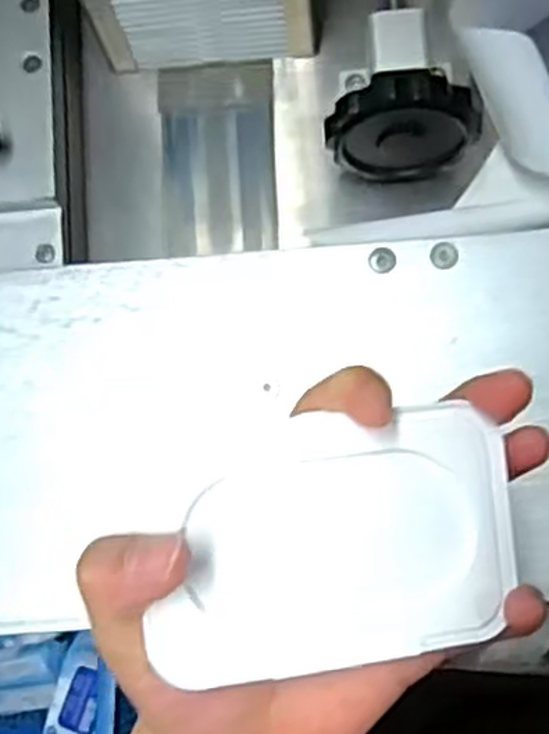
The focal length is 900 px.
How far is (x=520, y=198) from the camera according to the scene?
503 mm

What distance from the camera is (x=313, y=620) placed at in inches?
10.09

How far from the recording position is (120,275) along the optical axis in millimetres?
469

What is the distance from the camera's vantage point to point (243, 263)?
1.522 feet

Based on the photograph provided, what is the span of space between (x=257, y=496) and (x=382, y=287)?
21.8 cm

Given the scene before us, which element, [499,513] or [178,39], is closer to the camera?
[499,513]

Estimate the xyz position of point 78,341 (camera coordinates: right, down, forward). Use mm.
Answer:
(-95, -10, 458)

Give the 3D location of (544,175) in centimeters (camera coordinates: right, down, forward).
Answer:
(14.4, -9.8, 49.9)

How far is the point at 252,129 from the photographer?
0.530 meters

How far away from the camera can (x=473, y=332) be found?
449 mm

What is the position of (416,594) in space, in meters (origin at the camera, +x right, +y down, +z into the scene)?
(0.043, 0.068, 0.261)

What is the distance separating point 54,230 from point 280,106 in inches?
5.73

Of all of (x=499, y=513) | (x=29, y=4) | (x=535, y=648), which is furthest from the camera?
(x=535, y=648)

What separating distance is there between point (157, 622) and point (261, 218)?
0.312 m

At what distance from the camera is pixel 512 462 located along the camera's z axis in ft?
0.886

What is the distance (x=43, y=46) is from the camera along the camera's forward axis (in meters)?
0.503

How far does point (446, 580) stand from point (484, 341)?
8.09 inches

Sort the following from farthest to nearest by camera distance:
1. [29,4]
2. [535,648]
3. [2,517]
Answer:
1. [535,648]
2. [29,4]
3. [2,517]

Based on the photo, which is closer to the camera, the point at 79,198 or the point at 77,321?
the point at 77,321

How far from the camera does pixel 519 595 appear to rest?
257 millimetres

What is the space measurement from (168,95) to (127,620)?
0.357m

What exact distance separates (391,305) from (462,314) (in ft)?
0.115

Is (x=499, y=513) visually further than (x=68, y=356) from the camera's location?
No
